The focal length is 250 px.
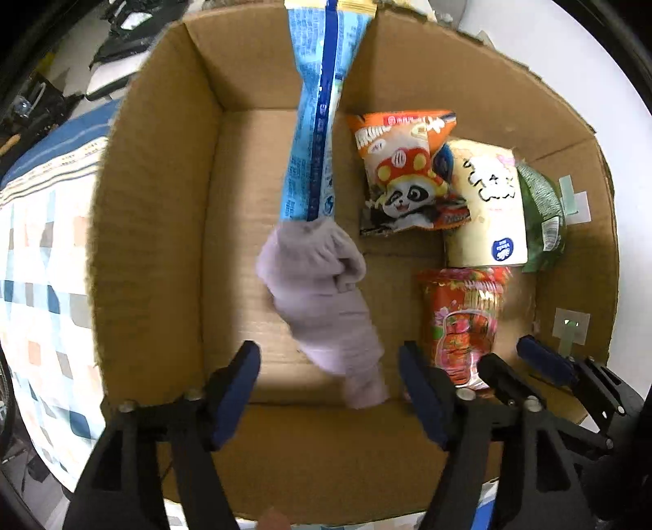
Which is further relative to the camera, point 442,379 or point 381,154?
point 381,154

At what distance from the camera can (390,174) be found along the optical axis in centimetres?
14.9

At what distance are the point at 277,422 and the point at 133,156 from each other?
180mm

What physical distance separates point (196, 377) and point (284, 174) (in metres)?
0.160

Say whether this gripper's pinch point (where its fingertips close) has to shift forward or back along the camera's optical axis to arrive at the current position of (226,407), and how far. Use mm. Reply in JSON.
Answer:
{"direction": "back", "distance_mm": 58}

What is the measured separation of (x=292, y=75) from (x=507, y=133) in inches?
7.38

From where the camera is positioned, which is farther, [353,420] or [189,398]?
[353,420]

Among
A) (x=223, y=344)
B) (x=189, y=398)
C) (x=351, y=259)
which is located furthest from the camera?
(x=223, y=344)

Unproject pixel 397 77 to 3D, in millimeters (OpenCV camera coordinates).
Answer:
(50, -132, 126)

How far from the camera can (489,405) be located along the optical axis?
0.206ft

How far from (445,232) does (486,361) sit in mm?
96

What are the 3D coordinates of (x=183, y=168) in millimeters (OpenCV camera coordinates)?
(-83, -61, 122)

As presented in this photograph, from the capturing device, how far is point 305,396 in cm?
17.3

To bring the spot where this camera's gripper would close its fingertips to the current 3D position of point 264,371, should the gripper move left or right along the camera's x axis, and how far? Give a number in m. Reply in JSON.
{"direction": "left", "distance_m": 0.043}

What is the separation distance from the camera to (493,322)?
6.09 inches

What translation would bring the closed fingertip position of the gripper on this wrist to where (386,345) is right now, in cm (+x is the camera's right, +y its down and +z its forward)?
(4.7, 2.0, 5.0)

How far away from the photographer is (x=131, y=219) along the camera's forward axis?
0.275 ft

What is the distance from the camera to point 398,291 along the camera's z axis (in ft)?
0.595

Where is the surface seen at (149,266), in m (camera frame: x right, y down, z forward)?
(-0.086, -0.003, 0.102)

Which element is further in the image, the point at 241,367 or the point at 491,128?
the point at 491,128

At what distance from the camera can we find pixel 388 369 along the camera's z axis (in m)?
0.179

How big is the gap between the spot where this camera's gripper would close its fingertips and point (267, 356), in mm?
63

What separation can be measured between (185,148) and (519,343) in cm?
26.2

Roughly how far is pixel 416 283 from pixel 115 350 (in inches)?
7.58

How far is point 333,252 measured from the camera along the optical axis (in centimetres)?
12.4

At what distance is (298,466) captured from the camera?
0.362 ft

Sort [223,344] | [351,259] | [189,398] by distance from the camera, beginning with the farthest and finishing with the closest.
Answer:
[223,344], [351,259], [189,398]
